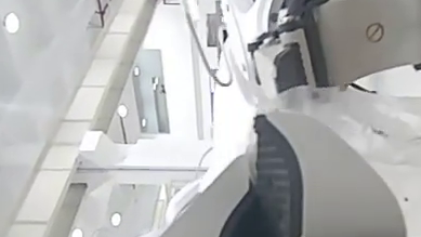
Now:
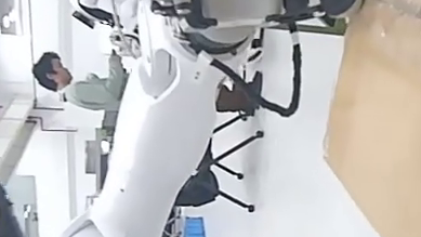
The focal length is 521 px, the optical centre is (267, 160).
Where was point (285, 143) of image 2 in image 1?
hidden
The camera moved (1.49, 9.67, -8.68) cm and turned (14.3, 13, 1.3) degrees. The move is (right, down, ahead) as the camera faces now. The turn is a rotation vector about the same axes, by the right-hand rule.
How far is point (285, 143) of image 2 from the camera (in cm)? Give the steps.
In image 1: hidden, so can't triangulate
Estimated depth ~ 304.8 cm
